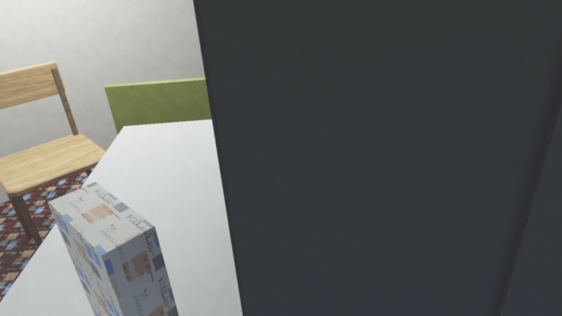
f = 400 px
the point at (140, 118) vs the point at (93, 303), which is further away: point at (140, 118)
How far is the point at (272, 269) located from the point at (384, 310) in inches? 4.9
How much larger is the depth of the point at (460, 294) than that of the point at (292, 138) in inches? 4.2
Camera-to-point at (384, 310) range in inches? 15.1
